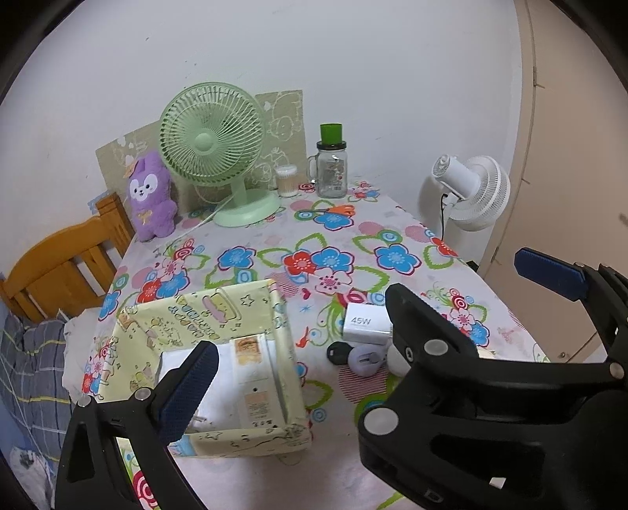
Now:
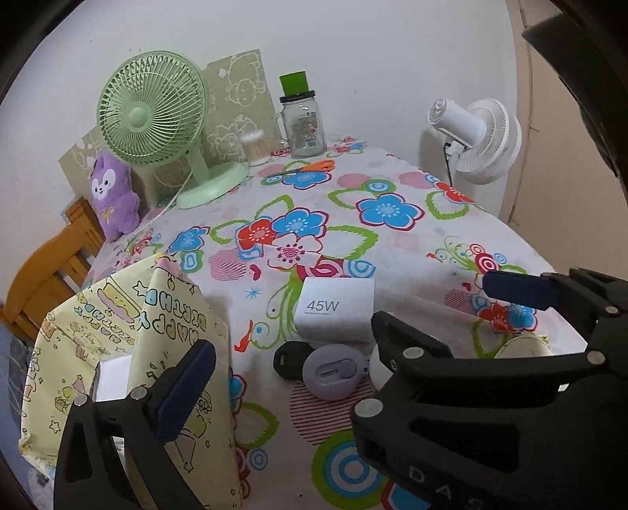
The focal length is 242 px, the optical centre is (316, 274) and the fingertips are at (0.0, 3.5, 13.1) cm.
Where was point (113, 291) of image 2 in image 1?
[220, 299]
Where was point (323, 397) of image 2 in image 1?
[361, 374]
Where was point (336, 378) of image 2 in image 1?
[368, 363]
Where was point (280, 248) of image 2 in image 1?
[322, 278]
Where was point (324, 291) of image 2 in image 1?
[361, 312]
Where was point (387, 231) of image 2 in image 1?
[395, 274]
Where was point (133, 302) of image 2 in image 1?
[235, 308]
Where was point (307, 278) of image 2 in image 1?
[349, 303]
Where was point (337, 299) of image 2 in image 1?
[370, 317]
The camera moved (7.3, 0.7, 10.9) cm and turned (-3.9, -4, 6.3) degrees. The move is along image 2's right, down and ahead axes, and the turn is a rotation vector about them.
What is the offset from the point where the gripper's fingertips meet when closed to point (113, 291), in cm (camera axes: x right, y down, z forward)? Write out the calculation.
Match in image 1: (220, 299)
Lens distortion: too large to triangulate
Estimated depth ≈ 13.4 cm
Right of the camera ≈ -15.4 cm
Down from the camera ≈ 1.3 cm
From the fingertips = (right, down, depth) − fingertips = (-15.4, 1.3, 13.4) − (0.0, 3.5, 13.1) = (-15.4, -2.2, 0.3) cm
Between the fingers? no
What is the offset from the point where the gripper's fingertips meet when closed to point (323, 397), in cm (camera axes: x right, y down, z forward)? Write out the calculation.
Match in image 1: (361, 374)
Lens distortion: too large to triangulate
Estimated depth ≈ 14.3 cm
Right of the camera ≈ 0.5 cm
Down from the camera ≈ 8.0 cm
From the fingertips = (right, down, depth) − fingertips = (0.5, 8.0, 14.3) − (0.0, 3.5, 13.1) = (0.5, 4.5, 1.2) cm
Between the fingers? no
